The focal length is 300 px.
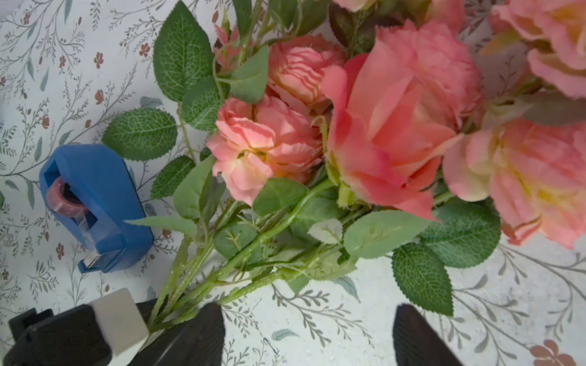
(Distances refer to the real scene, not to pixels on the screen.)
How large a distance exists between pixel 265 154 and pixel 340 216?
4.9 cm

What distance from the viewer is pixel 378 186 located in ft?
0.411

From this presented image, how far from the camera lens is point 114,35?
326mm

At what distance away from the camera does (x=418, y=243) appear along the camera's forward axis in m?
0.170

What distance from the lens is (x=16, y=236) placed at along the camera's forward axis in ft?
1.373

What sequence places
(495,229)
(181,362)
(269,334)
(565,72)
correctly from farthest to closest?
(269,334) → (495,229) → (565,72) → (181,362)

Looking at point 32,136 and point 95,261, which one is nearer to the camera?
point 95,261

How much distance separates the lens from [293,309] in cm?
23.7

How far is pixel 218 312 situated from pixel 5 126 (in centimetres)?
51.9

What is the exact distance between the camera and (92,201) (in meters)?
0.279

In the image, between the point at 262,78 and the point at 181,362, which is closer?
the point at 181,362

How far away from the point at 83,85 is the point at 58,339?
30.1 cm

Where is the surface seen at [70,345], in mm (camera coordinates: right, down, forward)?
(-103, 69, 151)

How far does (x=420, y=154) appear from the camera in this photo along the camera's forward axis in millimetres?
123

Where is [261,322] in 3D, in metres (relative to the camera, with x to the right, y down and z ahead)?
(-0.024, 0.103, 0.251)

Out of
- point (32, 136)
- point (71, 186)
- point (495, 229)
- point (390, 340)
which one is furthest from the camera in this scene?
point (32, 136)

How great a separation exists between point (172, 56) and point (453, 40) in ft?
0.482

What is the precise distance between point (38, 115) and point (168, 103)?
229 millimetres

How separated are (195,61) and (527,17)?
15.8 centimetres

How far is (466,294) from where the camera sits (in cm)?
18.3

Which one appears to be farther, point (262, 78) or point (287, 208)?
point (287, 208)

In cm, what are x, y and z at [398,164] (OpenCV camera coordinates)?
(4.6, -0.8, 12.5)

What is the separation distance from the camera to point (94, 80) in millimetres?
343
